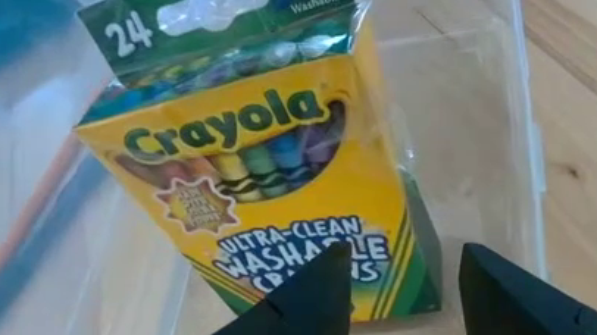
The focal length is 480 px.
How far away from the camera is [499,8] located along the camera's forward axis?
22.9 cm

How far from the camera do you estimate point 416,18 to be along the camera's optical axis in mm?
250

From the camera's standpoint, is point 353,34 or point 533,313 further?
point 353,34

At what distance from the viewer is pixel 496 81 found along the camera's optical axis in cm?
20.7

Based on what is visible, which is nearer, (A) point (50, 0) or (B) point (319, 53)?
(B) point (319, 53)

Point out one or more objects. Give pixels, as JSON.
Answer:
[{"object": "clear bin", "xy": [515, 90]}]

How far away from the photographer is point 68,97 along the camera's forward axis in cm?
35.2

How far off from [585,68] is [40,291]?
0.28 metres

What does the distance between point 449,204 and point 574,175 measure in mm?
49

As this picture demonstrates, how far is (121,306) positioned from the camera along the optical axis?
0.23 m

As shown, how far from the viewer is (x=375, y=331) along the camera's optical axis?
0.17 m

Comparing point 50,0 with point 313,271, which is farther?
point 50,0

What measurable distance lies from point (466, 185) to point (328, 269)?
11.9cm

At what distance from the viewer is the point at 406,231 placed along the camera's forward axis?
136mm

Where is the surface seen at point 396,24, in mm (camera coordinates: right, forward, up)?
(53, 254, 77)

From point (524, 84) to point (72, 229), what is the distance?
24.4cm

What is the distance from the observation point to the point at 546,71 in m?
0.20

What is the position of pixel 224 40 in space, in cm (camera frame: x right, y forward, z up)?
(-1.7, 11.9, 3.1)
